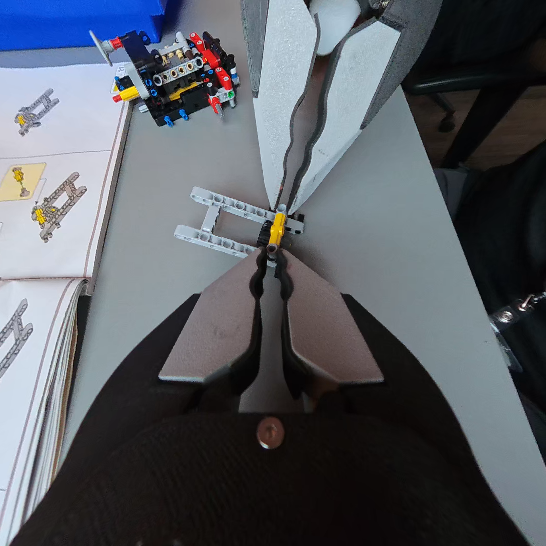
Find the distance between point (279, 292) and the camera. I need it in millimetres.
Approximately 167 millimetres.

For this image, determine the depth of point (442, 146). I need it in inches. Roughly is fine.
43 inches.

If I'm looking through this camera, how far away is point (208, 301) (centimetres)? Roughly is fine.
9 centimetres or so.

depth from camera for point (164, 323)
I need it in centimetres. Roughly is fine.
Somewhere near 8 centimetres.

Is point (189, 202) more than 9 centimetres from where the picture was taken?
yes

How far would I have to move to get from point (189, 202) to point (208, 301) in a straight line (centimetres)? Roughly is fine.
About 13 centimetres, straight-line.

